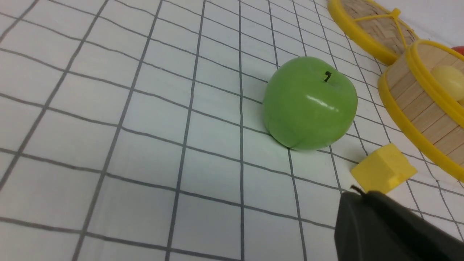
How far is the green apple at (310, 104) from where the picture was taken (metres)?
It's 0.252 m away.
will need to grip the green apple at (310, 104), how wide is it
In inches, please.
Maybe 3.0 in.
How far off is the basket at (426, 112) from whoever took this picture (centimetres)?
Approximately 38.5 cm.
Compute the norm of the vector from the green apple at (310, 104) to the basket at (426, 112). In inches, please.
Roughly 8.4 in in a straight line.
